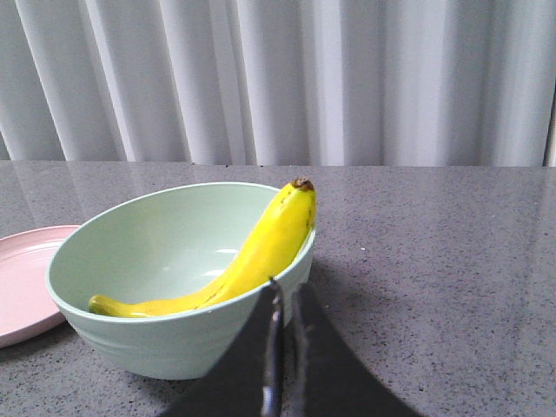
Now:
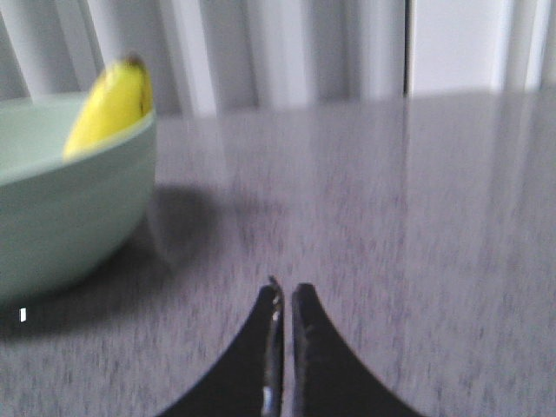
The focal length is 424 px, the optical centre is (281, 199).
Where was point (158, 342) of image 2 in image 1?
out of view
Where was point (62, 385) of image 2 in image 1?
out of view
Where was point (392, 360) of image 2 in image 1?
out of view
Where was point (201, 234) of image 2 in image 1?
[337, 322]
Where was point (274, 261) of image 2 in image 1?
[404, 371]
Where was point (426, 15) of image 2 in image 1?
out of view
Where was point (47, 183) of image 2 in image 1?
[244, 304]
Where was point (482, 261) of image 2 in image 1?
out of view
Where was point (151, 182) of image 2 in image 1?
hidden
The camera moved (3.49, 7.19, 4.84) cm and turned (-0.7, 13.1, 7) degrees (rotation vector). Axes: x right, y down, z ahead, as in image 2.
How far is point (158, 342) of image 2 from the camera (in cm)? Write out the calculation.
Same point in image 1: out of view, so can't triangulate
Depth ≈ 21.8 cm
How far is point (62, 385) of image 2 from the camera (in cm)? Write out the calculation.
Same point in image 1: out of view, so can't triangulate
Depth ≈ 20.0 cm
